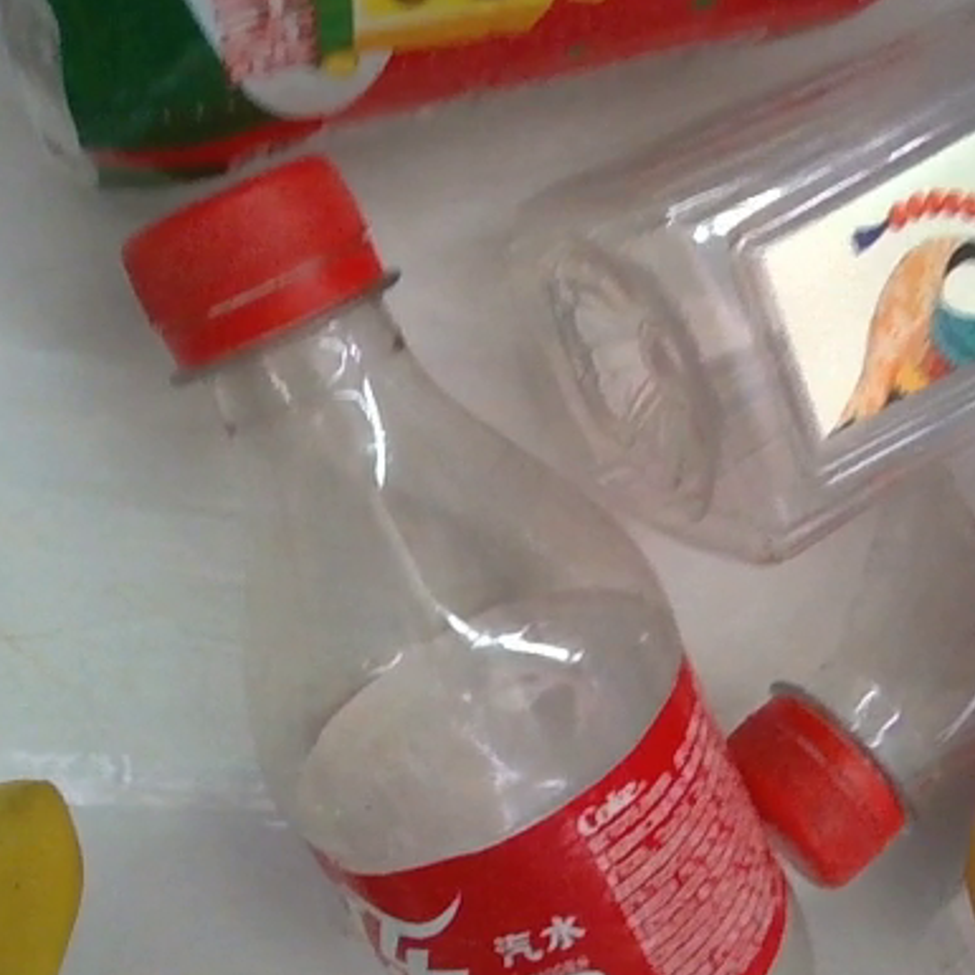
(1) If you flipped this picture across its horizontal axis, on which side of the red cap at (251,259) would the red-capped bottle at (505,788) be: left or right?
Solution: Right.
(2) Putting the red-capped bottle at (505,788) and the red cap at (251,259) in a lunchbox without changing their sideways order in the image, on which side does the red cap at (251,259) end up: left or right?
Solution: Left.
